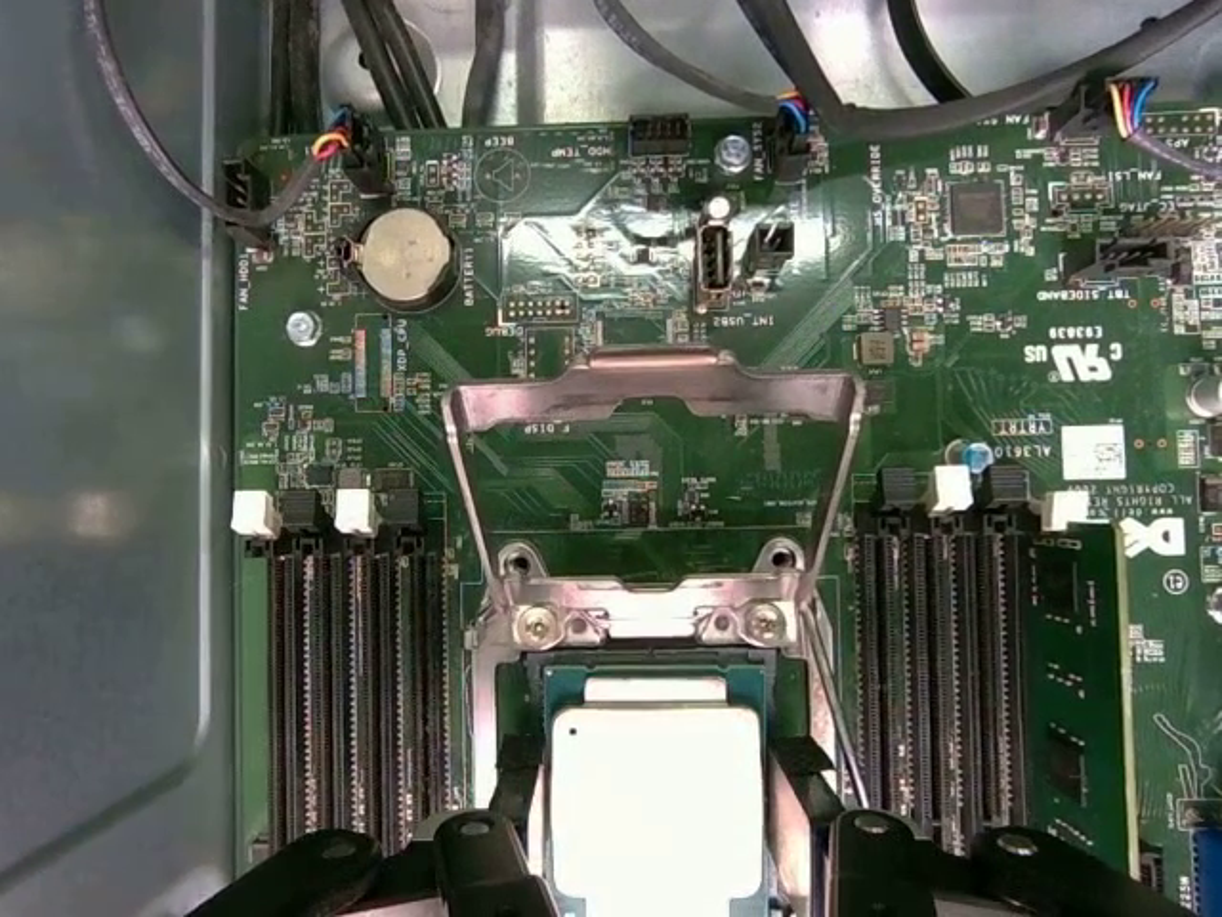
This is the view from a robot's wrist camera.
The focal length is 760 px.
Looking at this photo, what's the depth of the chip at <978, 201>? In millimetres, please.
161 mm
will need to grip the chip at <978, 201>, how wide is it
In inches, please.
0.4 in
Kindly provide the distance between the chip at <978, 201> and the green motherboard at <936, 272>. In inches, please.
0.7 in
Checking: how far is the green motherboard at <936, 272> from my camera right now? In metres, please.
0.161 m
